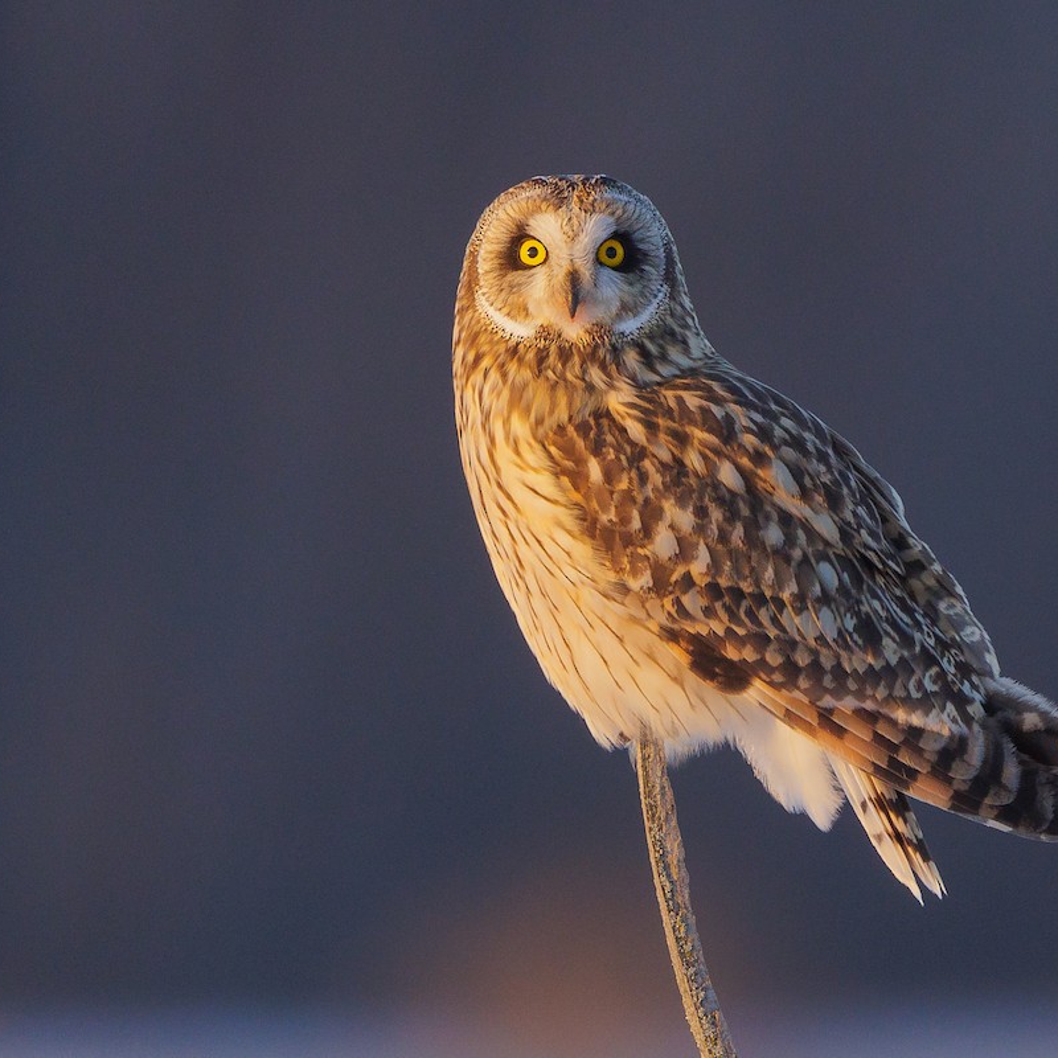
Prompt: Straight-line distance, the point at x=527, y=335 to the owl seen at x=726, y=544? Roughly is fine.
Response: I get 119 millimetres.

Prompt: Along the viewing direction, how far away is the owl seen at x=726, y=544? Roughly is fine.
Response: The camera is 957 millimetres from the owl seen at x=726, y=544.

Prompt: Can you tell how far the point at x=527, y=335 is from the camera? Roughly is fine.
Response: It's roughly 959 millimetres from the lens.

